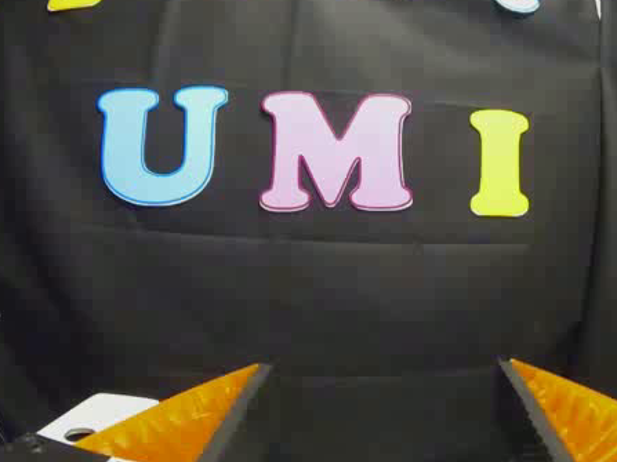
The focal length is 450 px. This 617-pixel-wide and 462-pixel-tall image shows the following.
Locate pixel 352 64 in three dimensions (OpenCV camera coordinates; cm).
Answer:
(9.6, -45.6, 101.0)

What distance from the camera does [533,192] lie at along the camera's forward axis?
103.2 centimetres

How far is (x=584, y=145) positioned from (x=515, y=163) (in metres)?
0.24

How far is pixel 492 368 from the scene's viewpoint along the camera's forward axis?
3.389 ft

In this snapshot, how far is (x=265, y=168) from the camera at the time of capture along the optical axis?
0.99 m

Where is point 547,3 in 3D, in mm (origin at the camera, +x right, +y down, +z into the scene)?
(682, -768, 1033)

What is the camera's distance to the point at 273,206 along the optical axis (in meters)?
0.99

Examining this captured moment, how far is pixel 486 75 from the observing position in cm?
102.9

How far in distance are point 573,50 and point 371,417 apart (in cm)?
127.6

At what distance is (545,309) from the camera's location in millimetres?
1040

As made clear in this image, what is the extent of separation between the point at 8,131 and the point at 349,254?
3.078 feet

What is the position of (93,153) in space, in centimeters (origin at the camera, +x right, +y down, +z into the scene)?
(-51.5, -19.0, 96.9)

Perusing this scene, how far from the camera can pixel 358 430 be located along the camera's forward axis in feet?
3.33

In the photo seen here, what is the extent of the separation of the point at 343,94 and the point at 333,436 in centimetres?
94.7

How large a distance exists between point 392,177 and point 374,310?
353mm

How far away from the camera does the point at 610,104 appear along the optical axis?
3.280ft

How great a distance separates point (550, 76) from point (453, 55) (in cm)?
29.3

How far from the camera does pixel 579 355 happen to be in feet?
3.42
